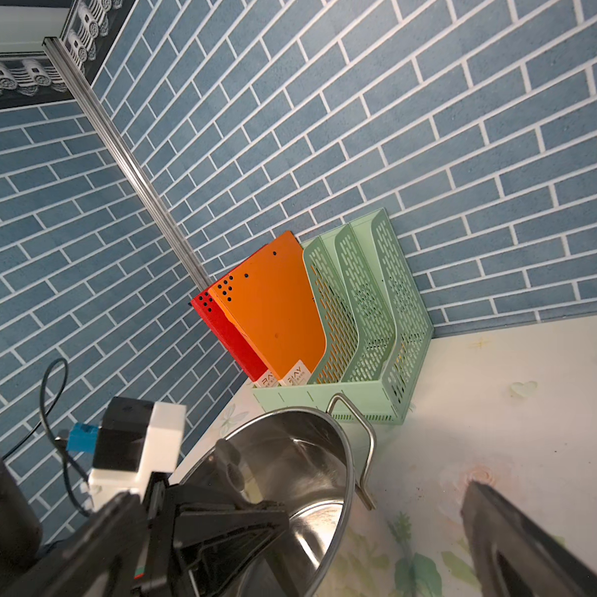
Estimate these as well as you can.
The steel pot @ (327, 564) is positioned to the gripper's right.
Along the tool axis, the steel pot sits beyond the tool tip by 0.092 m.
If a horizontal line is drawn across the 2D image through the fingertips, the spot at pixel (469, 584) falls below it.
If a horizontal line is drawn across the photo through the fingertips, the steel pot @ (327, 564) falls below it.
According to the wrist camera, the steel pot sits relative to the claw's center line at 0.202 m down.
